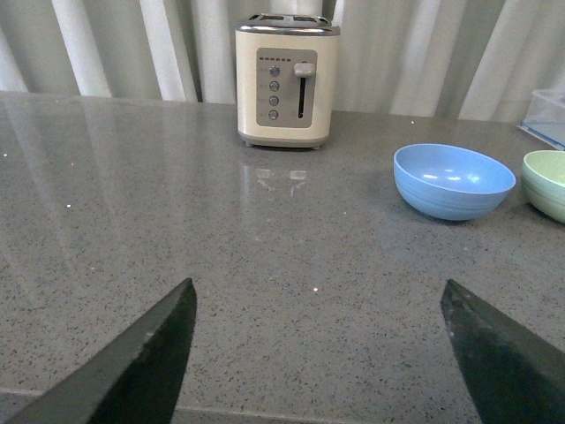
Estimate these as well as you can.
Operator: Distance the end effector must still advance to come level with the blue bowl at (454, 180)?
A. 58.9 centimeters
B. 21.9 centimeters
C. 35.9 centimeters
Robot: C.
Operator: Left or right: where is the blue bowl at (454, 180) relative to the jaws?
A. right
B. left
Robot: A.
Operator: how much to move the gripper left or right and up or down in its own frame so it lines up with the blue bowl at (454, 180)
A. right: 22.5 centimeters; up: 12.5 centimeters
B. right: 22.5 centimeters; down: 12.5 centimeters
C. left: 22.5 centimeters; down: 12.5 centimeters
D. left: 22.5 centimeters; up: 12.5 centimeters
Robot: B.
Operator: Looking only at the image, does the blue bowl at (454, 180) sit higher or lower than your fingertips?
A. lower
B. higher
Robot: B.
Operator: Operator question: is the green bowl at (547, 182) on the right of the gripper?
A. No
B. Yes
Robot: B.
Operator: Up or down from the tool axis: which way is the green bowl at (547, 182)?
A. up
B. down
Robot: B.
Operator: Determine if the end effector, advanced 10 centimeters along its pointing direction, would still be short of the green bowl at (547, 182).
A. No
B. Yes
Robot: B.
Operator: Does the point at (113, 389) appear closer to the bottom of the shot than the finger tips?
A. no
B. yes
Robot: B.
